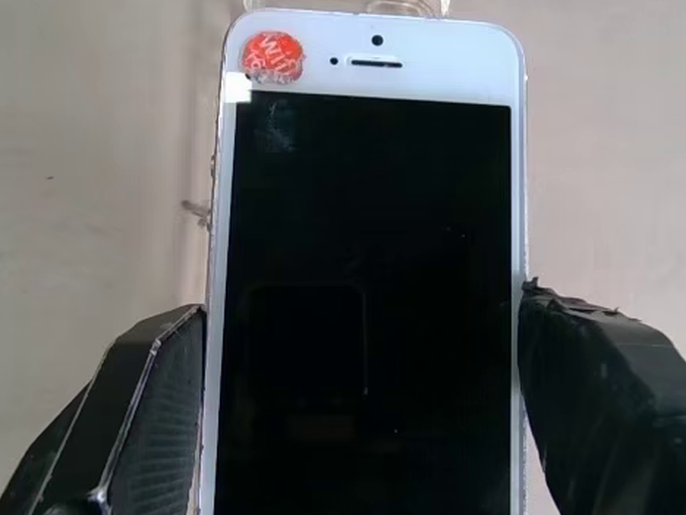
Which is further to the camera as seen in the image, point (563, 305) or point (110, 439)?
point (563, 305)

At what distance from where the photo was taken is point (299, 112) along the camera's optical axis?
106mm

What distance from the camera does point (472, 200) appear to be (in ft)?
0.347

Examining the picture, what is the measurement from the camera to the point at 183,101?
14.5 centimetres

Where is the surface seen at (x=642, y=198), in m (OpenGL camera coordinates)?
(0.080, 0.016, -0.159)

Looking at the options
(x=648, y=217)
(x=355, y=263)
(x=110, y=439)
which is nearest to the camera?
(x=110, y=439)

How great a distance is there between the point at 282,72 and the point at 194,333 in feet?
0.166

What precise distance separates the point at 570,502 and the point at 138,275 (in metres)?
0.100

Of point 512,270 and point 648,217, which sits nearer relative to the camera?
point 512,270

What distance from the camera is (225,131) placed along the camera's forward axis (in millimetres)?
104

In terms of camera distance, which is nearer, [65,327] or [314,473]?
[314,473]

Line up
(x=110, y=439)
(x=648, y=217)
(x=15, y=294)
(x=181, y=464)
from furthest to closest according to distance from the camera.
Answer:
(x=648, y=217) → (x=15, y=294) → (x=181, y=464) → (x=110, y=439)

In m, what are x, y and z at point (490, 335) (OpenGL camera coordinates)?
(0.025, -0.013, -0.099)

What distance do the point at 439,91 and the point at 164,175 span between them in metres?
0.070

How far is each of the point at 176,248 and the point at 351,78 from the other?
0.059 m

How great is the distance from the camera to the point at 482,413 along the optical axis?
9.7cm

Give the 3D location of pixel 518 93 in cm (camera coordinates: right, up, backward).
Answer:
(3.3, 3.1, -11.2)

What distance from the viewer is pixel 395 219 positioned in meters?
0.103

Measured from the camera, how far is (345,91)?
0.108 m

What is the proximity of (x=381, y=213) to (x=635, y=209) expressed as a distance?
89mm

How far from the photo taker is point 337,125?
106 mm

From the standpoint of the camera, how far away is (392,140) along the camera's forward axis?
107 millimetres

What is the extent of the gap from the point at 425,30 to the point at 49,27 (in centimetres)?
9.7
